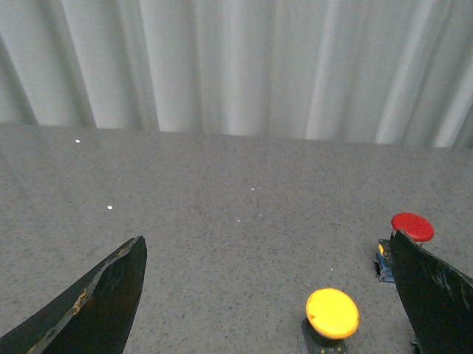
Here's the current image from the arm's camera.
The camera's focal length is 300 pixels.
Distance from the fingertips to the red-capped button: 24 cm.
Distance from the fingertips to the yellow cap near (332,311): 14 cm.
